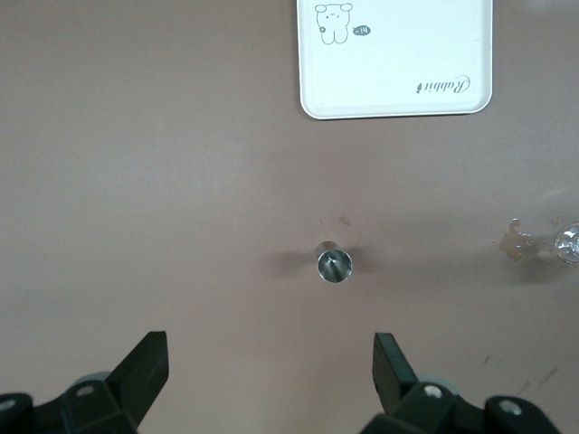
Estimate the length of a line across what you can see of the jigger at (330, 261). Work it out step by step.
Actual size: about 4.6 cm
Opposite edges: (318, 263), (351, 258)
Size in the image = sqrt((351 - 318)^2 + (263 - 258)^2) = 33 px
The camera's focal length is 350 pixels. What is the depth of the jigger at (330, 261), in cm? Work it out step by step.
Depth = focal length * actual size / size in the image = 350 * 4.6 / 33 = 48.8 cm
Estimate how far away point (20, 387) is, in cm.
62.5
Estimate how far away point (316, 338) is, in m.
0.608
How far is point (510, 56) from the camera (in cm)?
56.2
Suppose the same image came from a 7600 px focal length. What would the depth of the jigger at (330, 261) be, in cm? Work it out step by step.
Depth = focal length * actual size / size in the image = 7600 * 4.6 / 33 = 1059.4 cm
